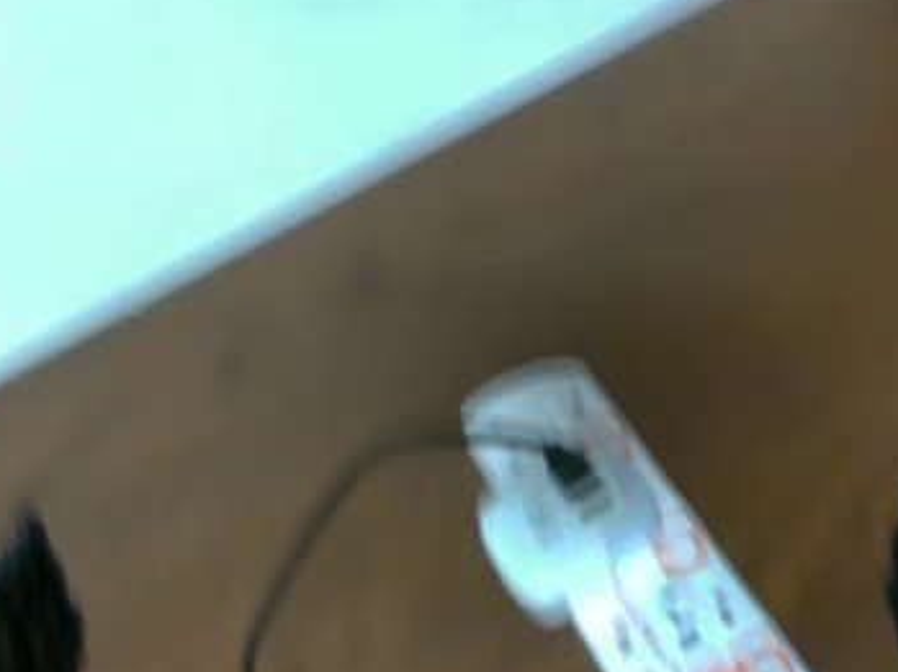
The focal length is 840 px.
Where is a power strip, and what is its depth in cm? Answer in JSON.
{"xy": [605, 554], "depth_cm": 32.6}
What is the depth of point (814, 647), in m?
0.331
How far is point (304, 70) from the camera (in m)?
0.494
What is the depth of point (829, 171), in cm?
47.3
